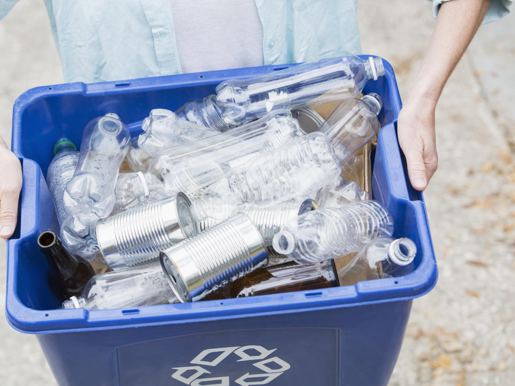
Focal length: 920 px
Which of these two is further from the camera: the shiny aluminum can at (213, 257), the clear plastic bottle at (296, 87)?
The clear plastic bottle is further.
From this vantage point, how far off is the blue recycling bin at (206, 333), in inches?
Looks like 39.0 inches.
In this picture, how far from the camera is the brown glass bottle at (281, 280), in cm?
It's 102.0 centimetres away.
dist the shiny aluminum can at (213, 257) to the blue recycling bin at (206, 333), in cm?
Around 8.9 centimetres, point to point.
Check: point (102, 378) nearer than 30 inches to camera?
no
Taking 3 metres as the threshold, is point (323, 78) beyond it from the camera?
no
